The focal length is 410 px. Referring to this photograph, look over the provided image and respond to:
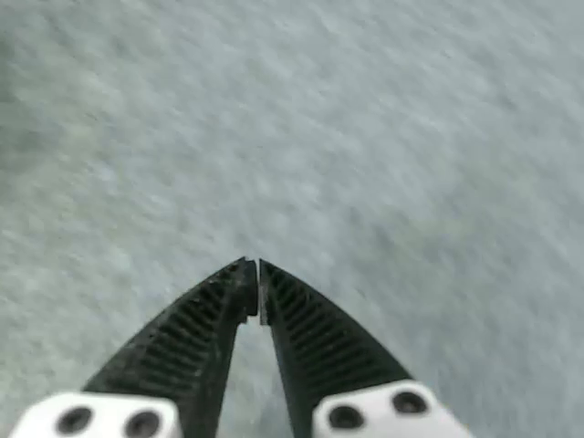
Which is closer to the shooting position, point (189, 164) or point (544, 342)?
point (189, 164)

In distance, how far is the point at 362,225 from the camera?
0.256 metres

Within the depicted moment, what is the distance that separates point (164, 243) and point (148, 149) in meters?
0.053

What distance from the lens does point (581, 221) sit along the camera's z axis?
29.0cm

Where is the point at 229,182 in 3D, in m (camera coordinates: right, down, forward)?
(-0.033, -0.018, 0.239)

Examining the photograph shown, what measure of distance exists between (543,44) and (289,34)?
0.170 meters

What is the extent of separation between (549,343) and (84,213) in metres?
0.309

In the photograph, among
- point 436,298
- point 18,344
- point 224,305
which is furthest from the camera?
point 436,298

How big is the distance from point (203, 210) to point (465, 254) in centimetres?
16.9

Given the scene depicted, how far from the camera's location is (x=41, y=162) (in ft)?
0.725

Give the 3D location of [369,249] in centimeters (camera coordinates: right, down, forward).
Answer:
(5.1, 2.2, 25.7)

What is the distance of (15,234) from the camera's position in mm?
220

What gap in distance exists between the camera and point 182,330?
0.098 meters

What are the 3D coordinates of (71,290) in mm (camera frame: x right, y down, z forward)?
(-117, 42, 226)

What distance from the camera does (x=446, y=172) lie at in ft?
0.867

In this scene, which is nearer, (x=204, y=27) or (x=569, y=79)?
(x=204, y=27)

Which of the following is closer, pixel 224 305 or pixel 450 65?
pixel 224 305

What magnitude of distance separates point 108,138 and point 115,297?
3.46 inches

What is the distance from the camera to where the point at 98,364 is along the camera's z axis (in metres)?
0.230

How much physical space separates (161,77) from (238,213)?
8.7cm

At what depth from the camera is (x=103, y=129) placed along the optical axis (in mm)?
226

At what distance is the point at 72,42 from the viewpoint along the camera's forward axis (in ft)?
0.733

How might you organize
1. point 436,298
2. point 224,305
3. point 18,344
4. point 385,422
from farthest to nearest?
point 436,298 > point 18,344 > point 224,305 > point 385,422
